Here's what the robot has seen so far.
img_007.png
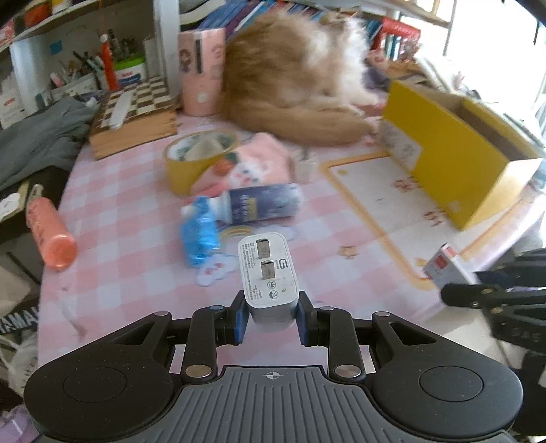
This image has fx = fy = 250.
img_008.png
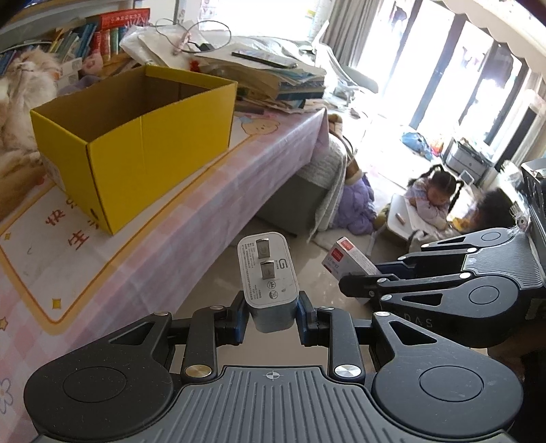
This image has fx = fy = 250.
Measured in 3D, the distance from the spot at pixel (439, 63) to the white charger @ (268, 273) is 407.8 cm.
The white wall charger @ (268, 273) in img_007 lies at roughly 12.1 cm from the camera.
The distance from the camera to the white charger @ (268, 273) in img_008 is 11.9 cm.
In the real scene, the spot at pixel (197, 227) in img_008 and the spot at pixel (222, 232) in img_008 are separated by 10.0 cm, point to point.
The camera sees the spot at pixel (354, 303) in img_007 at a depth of 20.4 cm.
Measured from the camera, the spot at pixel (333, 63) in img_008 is 222.2 cm away.
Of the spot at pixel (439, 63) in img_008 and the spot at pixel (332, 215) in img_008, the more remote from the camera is the spot at pixel (439, 63) in img_008.
